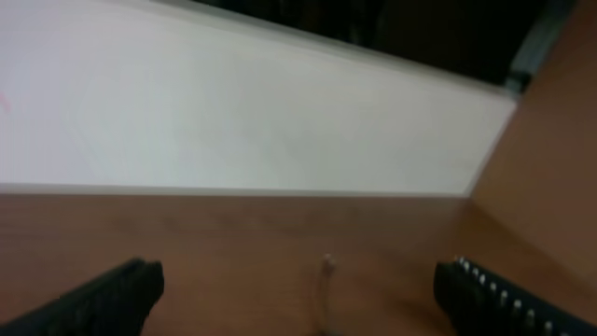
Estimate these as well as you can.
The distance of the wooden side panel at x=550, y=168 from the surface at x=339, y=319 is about 796 mm.
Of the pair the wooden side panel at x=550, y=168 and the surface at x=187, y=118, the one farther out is the wooden side panel at x=550, y=168.
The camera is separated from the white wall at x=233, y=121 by 642 mm.
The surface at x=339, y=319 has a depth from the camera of 491 mm.
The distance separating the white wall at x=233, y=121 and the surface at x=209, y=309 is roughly 364 mm.
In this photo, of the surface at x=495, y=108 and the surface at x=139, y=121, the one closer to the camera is the surface at x=139, y=121.
